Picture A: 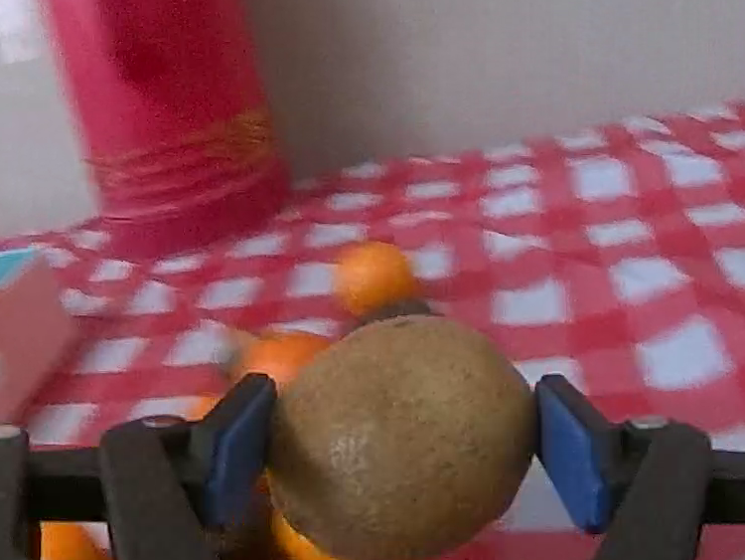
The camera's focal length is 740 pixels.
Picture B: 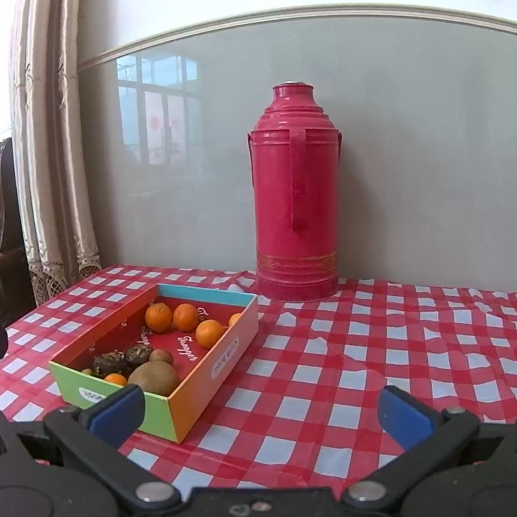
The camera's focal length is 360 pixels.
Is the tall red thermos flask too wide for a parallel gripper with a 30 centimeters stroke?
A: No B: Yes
A
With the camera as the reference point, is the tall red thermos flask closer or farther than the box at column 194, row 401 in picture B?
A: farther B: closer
A
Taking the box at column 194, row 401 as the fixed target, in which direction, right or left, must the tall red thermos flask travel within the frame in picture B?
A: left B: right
A
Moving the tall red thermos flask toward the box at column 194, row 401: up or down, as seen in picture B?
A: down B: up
A
